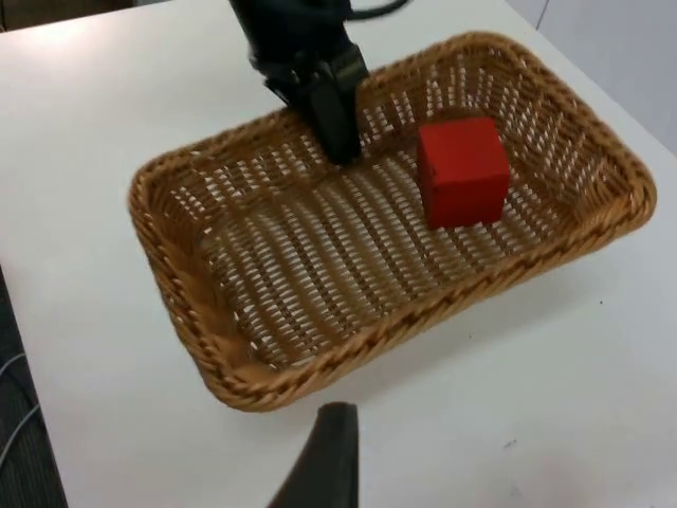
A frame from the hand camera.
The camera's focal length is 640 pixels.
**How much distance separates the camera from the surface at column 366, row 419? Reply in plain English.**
50.6 centimeters.

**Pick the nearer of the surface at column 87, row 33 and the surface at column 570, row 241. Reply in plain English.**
The surface at column 570, row 241 is in front.

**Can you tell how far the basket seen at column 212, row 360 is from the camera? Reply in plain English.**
The camera is 38.3 centimeters from the basket seen at column 212, row 360.

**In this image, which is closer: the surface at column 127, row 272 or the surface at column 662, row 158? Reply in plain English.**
I'd say the surface at column 127, row 272.

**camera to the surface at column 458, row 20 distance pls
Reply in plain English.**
Estimated at 85.1 centimeters.

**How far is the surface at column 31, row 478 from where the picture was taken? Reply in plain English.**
That's 123.6 centimeters.

